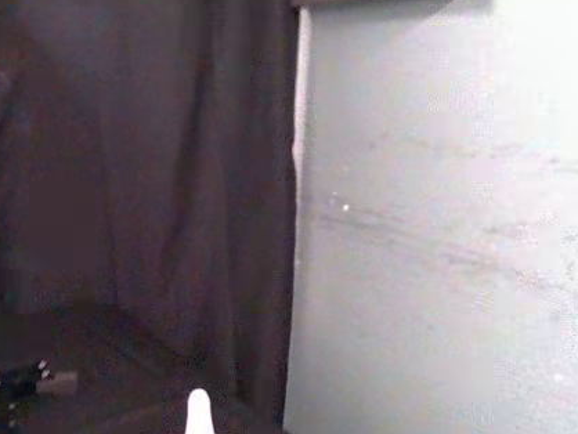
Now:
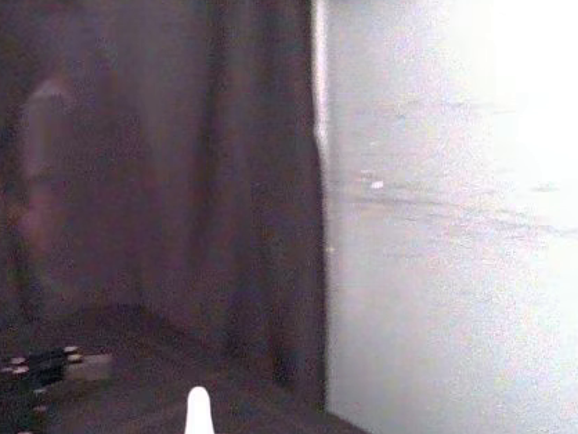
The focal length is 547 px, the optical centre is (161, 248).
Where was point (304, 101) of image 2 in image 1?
[284, 121]
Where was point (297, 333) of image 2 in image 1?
[262, 340]
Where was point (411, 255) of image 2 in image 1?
[372, 276]
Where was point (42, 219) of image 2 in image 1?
[24, 218]
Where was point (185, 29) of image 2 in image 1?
[175, 44]
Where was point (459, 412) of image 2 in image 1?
[404, 425]
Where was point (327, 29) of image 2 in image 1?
[311, 53]
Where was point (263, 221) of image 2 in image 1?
[237, 232]
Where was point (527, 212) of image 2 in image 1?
[478, 250]
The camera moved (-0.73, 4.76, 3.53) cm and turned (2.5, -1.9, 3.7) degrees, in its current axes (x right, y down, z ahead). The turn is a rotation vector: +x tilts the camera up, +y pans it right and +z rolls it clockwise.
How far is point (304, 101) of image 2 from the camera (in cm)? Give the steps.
Match in image 1: (284, 121)
Lens distortion: small
Without the rotation = (284, 121) rotated by (-2.5, 1.9, -3.7) degrees = (294, 137)
Shift in y = 137 - 101 = 36 px
Pixels from centre = 137 - 248 = -111 px
Depth = (focal length · move down - pixels from centre · move ahead) / shift = (547 · 4.76 - (-111) · 3.53) / 36 = (2603.72 - (-391.83)) / 36 = 2995.55 / 36 = 83.2 cm
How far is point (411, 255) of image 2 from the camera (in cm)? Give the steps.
Match in image 1: (372, 276)
Lens distortion: small
Without the rotation = (372, 276) rotated by (-2.5, 1.9, -3.7) degrees = (396, 286)
Shift in y = 286 - 255 = 31 px
Pixels from centre = 286 - 248 = 38 px
Depth = (focal length · move down - pixels from centre · move ahead) / shift = (547 · 4.76 - 38 · 3.53) / 31 = (2603.72 - 134.14) / 31 = 2469.58 / 31 = 79.7 cm
